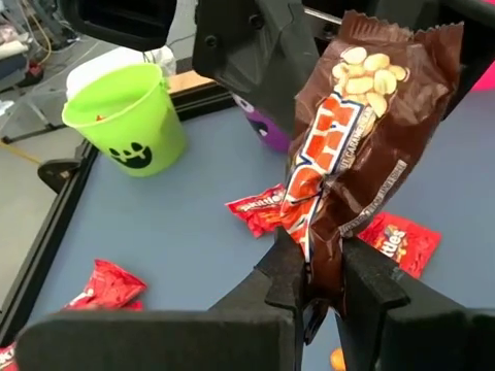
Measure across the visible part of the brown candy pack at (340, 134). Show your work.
Physical span ≈ 3.4 cm
Endpoints: (296, 110), (408, 171)
Span in the image = √((408 − 296)² + (171 − 110)²) = 128 px
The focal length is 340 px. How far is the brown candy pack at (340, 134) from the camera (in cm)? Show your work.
Distance from the camera = focal length × physical span ÷ span in the image = 340 × 3.4 ÷ 128 = 9.0 cm
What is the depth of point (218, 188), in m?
0.450
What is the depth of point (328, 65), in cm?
9.1
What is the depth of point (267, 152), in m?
0.474
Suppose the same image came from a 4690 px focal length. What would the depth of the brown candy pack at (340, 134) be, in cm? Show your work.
Distance from the camera = focal length × physical span ÷ span in the image = 4690 × 3.4 ÷ 128 = 124.6 cm
